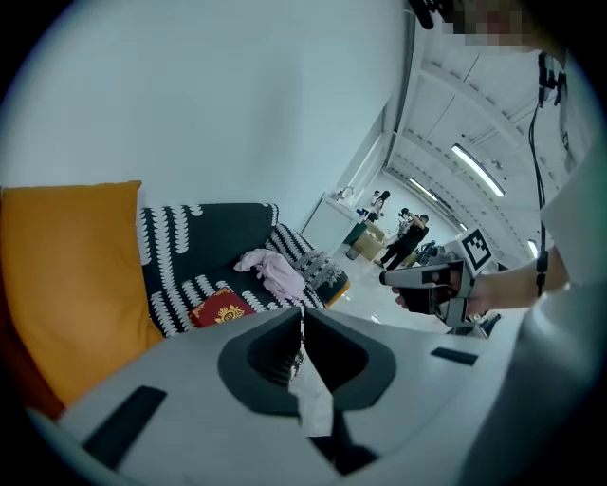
Question: Which lies at a shorter distance from the camera: the point at [315, 186] or the point at [225, 143]?
Answer: the point at [225, 143]

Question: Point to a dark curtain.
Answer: I don't see the dark curtain anywhere in the frame.

